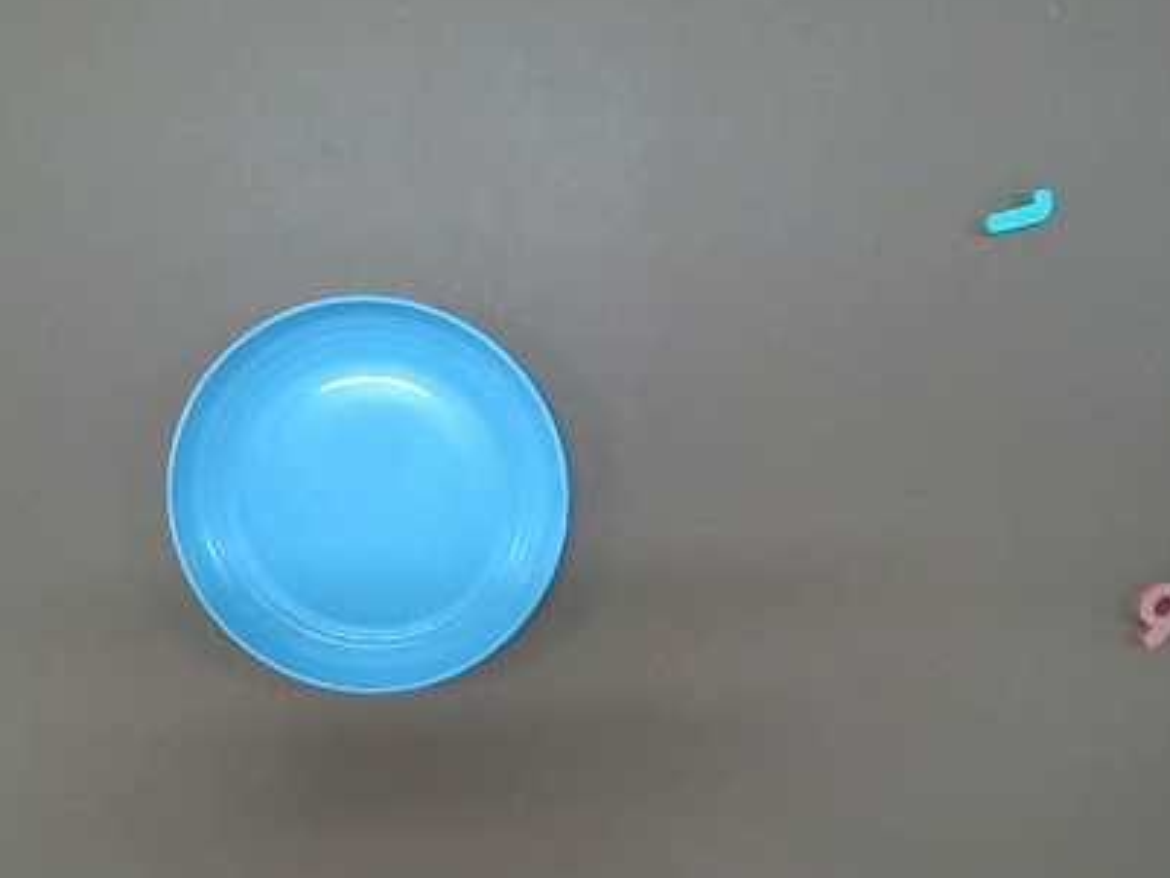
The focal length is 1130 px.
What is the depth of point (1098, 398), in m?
0.565
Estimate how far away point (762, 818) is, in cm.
60.9
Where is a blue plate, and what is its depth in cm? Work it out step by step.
Location: (366, 456)
Edges: (167, 495), (567, 495)
Apparent span = 567 - 167 = 400 px
Physical span ≈ 19.7 cm
Distance from the camera = focal length * physical span / apparent span = 1130 * 19.7 / 400 = 55.7 cm
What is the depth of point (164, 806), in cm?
61.2
